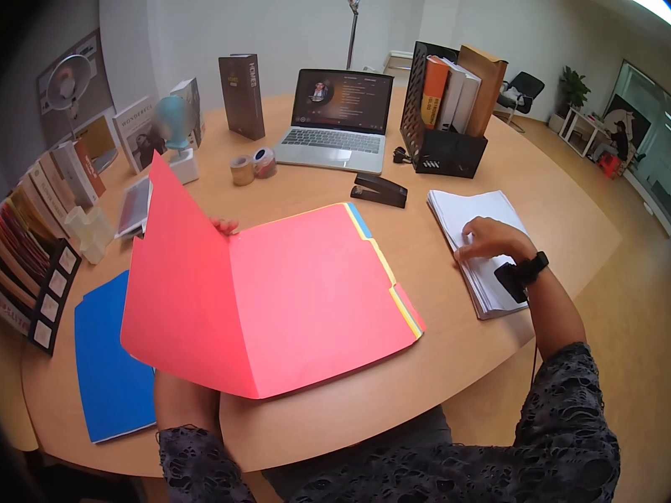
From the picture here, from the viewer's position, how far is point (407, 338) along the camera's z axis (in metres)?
0.335

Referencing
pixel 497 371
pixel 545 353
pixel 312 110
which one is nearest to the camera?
pixel 545 353

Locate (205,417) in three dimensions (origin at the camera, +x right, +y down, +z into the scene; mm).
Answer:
(-166, 203, 242)

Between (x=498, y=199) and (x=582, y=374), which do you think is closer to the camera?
(x=582, y=374)

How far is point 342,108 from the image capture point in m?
0.716

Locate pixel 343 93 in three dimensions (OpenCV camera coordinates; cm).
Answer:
(1.6, -49.3, 69.8)

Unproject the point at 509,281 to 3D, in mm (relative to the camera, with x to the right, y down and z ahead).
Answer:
(275, 48, 340)

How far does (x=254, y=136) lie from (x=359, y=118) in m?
0.331

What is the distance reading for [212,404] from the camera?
27.3 centimetres

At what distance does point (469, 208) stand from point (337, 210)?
11.50 inches

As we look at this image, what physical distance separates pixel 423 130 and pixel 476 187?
0.205 m

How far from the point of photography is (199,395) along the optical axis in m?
0.251

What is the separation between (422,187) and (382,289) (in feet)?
1.057

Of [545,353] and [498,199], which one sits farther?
[498,199]

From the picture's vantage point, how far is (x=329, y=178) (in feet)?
1.883

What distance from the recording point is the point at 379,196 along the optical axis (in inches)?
20.97

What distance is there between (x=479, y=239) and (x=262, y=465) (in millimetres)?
469

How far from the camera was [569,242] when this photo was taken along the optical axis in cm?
47.9

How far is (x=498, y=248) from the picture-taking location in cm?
33.9

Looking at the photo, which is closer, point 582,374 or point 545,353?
point 582,374

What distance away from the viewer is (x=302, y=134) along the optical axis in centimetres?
71.4

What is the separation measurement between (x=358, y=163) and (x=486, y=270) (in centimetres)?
40.3

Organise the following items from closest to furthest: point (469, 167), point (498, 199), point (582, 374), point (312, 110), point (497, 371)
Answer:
point (582, 374) → point (498, 199) → point (469, 167) → point (312, 110) → point (497, 371)
